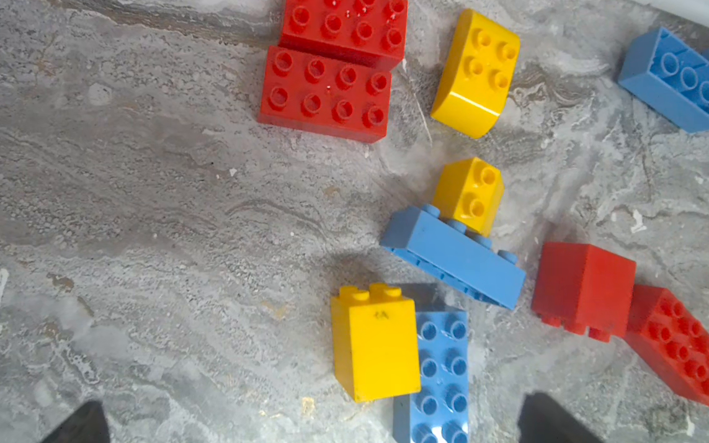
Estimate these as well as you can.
Work out how far the yellow brick at pixel [374, 347] is from the camera's viewpoint. Give it in centimeters. Format: JSON
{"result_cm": 19.3}

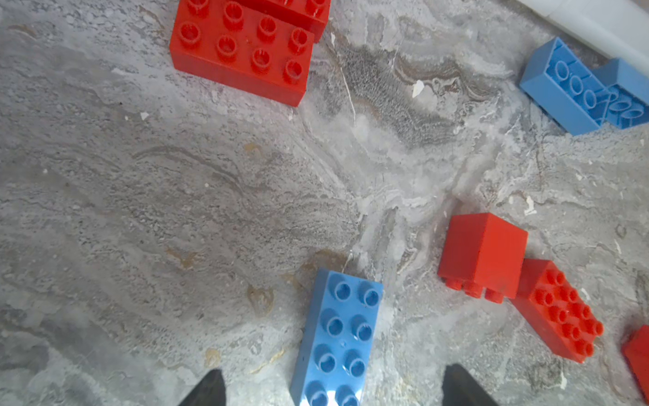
Work out how far the loose blue brick at pixel [339, 339] is from the camera's viewpoint. Give it in centimeters. Format: JSON
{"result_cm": 15.5}

